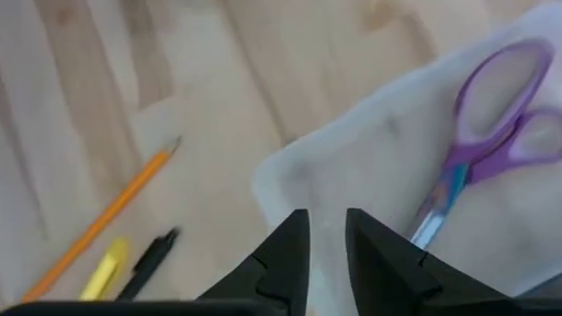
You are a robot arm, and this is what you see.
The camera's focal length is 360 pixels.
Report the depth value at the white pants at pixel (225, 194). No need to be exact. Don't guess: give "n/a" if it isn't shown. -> n/a
What's the distance from my viewpoint to the supply box at pixel (314, 159)? No need to be exact. Don't guess: give "n/a" if it isn't shown. -> 24 centimetres
